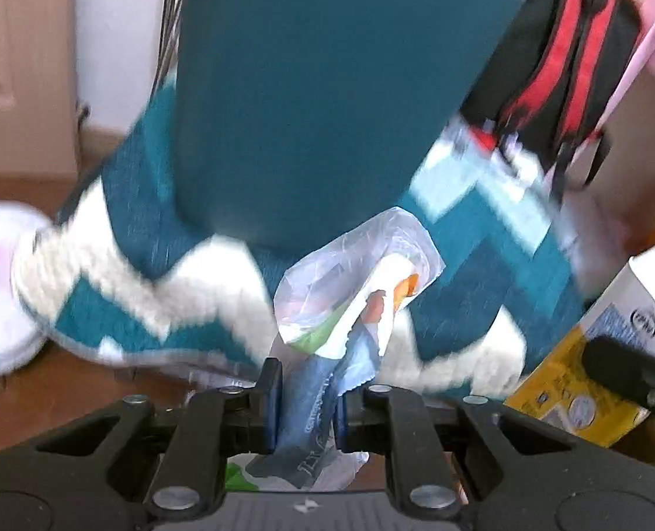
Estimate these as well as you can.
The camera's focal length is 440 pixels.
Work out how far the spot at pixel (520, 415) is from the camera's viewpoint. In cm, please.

9.0 centimeters

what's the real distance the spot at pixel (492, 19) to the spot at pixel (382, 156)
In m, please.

0.127 meters

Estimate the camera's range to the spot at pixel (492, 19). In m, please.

0.215 meters

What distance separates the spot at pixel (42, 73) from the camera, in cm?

62.3 centimeters

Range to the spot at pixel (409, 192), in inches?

20.8 inches

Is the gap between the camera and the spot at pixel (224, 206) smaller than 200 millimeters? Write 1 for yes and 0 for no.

0

